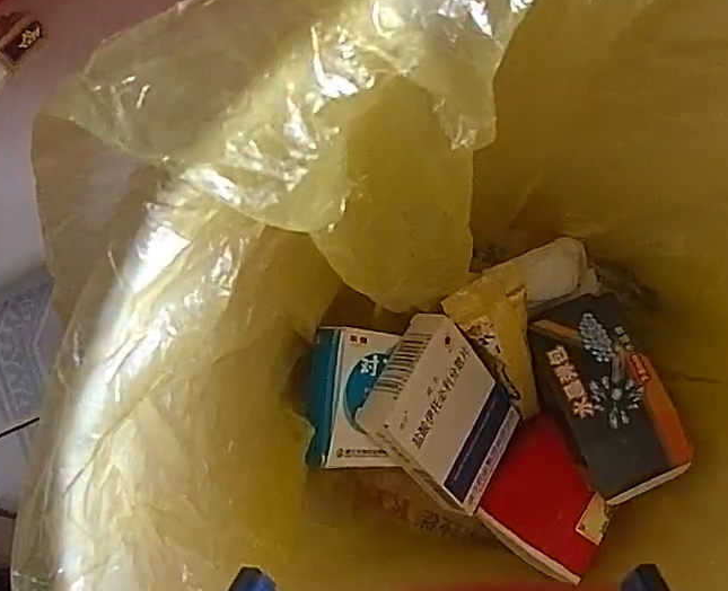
I need to know if the small scrap at x=10, y=51 is closer than 6 inches to the camera. (yes/no) Answer: no
Give the depth of the surface at x=389, y=546 relative to the camera. Round it. Answer: 12 inches
Guess how far the surface at x=553, y=576 is from the lens. Round it. Answer: 12 inches
The surface at x=389, y=546 from the small scrap at x=10, y=51, distance? Round it. Answer: 12 inches
Which of the surface at x=456, y=132 and the surface at x=375, y=344 is at the greater distance from the camera? Answer: the surface at x=375, y=344
Report the depth value at the surface at x=68, y=41. Round it. Answer: 11 inches
